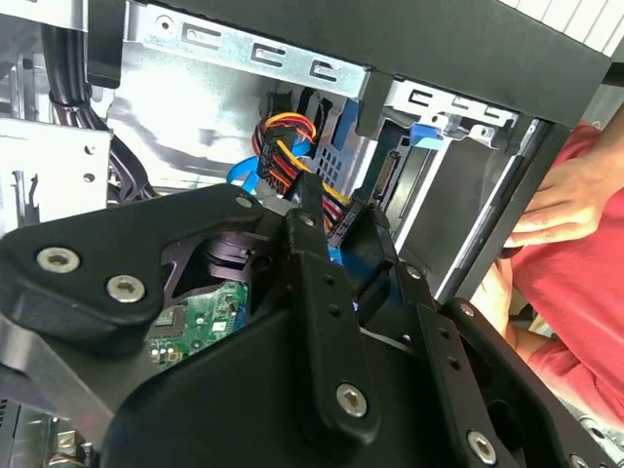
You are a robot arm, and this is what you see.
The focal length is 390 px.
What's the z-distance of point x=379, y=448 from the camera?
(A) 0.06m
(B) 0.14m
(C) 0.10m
A
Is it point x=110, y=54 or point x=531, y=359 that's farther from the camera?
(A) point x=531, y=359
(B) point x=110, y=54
A
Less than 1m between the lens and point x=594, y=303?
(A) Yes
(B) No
A
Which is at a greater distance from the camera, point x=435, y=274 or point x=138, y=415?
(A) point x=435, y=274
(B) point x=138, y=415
A
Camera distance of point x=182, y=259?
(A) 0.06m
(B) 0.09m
B
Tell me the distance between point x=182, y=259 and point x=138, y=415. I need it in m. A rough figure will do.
0.04m
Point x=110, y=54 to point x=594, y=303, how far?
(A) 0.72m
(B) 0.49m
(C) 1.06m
A
